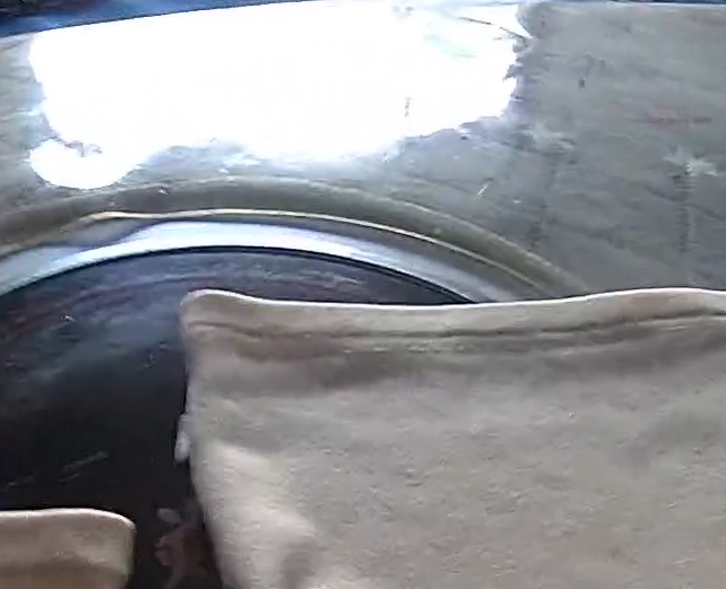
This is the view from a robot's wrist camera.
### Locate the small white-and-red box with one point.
No small white-and-red box in view

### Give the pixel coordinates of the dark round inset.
(46,386)

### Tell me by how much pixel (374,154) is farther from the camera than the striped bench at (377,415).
Not found

